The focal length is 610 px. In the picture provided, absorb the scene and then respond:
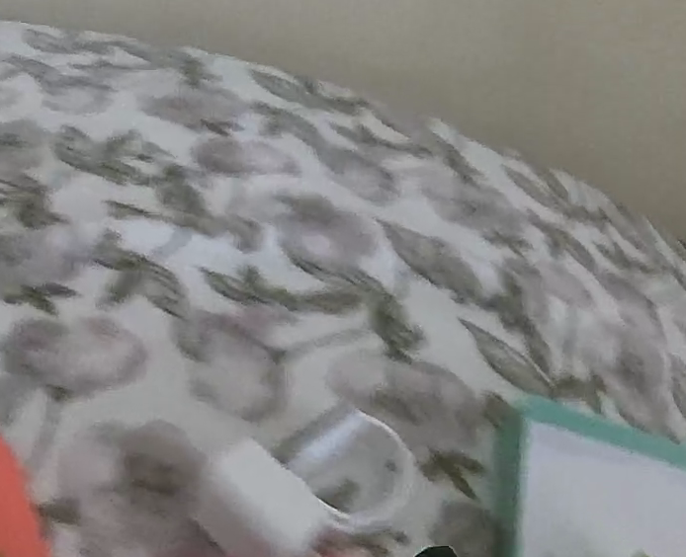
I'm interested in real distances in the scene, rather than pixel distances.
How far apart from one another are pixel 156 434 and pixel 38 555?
76 millimetres

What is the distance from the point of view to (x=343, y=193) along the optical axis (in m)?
0.386

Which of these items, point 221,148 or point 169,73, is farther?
point 169,73

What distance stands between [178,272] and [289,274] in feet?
0.193

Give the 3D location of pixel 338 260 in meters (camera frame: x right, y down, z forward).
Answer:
(-0.002, -0.010, 0.337)

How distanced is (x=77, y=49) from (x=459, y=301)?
369 mm

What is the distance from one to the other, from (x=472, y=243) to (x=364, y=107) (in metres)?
0.158

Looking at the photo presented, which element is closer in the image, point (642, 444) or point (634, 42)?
point (642, 444)

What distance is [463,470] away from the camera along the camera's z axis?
0.890 ft

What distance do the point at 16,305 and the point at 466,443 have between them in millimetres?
229

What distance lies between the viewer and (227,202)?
352 millimetres

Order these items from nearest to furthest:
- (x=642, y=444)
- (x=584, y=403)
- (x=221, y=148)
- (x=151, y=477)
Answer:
(x=151, y=477) → (x=642, y=444) → (x=584, y=403) → (x=221, y=148)

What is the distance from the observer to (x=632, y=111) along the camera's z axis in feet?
1.594

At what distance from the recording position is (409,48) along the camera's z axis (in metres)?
0.491

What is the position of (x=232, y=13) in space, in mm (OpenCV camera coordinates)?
(-81, -234, 490)

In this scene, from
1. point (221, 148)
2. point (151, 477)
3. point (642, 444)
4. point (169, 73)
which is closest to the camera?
point (151, 477)

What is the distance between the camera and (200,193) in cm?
35.3

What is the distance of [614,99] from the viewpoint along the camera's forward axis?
0.484m

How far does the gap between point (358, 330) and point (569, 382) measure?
129 millimetres

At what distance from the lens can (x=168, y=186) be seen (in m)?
0.351

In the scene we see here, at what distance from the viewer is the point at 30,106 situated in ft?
1.270

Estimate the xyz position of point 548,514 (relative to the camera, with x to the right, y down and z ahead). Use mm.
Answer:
(103, 104, 264)

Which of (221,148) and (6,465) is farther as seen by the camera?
(221,148)
